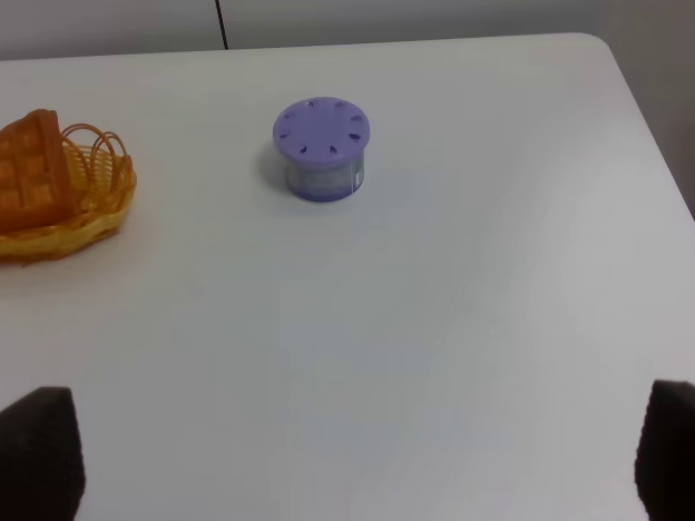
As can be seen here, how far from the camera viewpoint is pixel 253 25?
69.3cm

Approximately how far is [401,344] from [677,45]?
1.987 feet

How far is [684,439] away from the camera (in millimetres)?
107

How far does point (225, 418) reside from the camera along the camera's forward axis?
42.6 centimetres

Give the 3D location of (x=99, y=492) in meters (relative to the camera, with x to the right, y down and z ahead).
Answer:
(-0.145, 0.136, 0.397)

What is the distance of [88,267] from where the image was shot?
1.675 feet

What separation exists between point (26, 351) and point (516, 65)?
503 mm

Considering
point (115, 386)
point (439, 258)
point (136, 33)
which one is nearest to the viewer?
point (115, 386)

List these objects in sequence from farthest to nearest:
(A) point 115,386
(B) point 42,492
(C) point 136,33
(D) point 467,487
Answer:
(C) point 136,33 → (A) point 115,386 → (D) point 467,487 → (B) point 42,492

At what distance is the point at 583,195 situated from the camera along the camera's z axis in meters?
0.55

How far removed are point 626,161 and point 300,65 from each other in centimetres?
32.1

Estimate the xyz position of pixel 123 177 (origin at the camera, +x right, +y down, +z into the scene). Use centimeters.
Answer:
(-17.3, -6.4, 52.0)

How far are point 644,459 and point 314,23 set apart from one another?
648 millimetres

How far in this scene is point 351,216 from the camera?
1.766ft

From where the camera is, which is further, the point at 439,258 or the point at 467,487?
the point at 439,258

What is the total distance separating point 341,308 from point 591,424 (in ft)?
0.59

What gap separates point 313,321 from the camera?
473 millimetres

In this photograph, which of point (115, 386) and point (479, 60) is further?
point (479, 60)

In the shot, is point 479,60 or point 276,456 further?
point 479,60

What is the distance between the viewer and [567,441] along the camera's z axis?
409 millimetres

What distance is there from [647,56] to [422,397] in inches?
24.22

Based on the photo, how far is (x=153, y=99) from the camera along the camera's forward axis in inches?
25.36

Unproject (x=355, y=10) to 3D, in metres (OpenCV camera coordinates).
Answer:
(0.009, -0.255, 0.691)
